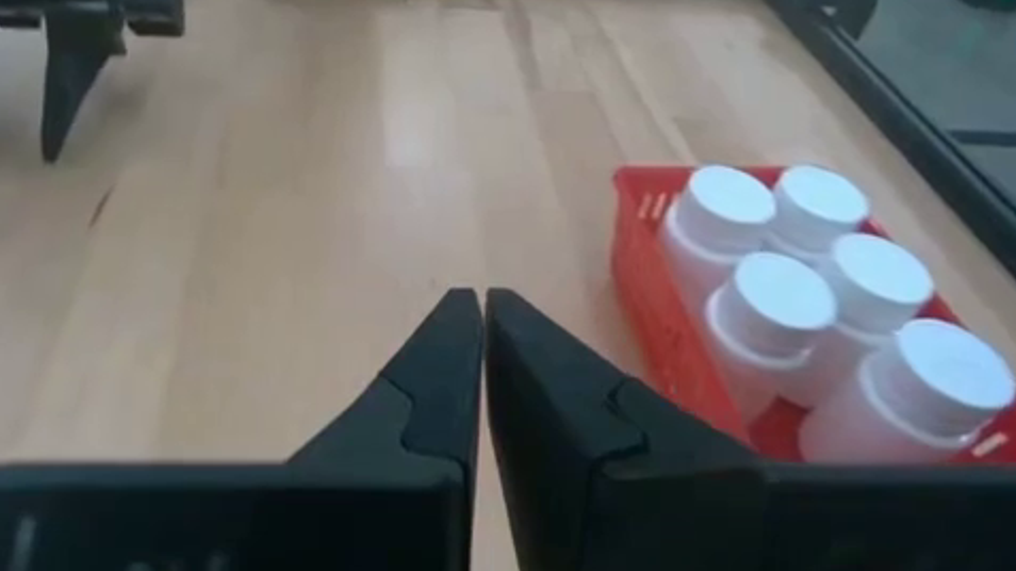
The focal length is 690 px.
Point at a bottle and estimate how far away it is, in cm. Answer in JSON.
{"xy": [774, 307], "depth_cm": 24.3}
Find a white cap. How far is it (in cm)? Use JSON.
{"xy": [878, 278], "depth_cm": 25.7}
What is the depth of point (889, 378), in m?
0.237
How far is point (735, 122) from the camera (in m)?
0.456
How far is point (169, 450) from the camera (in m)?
0.256
